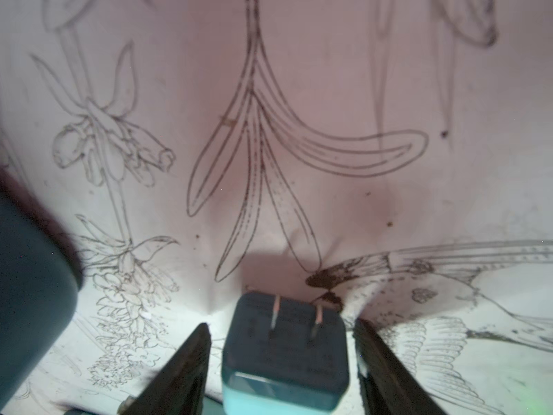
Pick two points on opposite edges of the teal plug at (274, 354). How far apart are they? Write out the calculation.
Physical size ≈ 4.0 cm
Opposite edges: (222, 354), (347, 354)
Apparent size = 347 − 222 = 125 px
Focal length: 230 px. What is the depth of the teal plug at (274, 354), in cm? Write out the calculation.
Distance = focal length × physical size / apparent size = 230 × 4.0 / 125 = 7.4 cm
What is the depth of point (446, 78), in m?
0.050
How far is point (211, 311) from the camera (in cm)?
10.5
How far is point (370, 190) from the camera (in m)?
0.066
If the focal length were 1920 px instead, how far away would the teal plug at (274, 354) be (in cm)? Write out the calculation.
Distance = focal length × physical size / apparent size = 1920 × 4.0 / 125 = 61.4 cm
